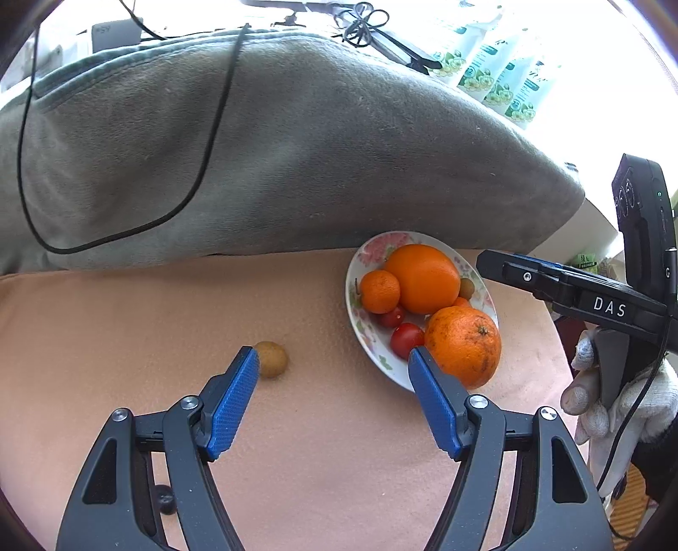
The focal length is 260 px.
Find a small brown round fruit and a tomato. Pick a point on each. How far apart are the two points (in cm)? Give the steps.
Small brown round fruit: pixel (274, 360), depth ≈ 17.8 cm
Tomato: pixel (408, 335), depth ≈ 21.3 cm
Difference across the image ≈ 10.7 cm
Depth difference = 21.3 − 17.8 = 3.5 cm
Total distance = √(difference across the image² + depth difference²) = √(10.7² + 3.5²) = 11.3 cm
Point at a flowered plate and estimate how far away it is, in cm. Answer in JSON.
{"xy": [370, 257], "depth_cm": 25.1}
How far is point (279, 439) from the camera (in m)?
0.17
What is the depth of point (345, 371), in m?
0.21
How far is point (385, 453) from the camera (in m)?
0.18
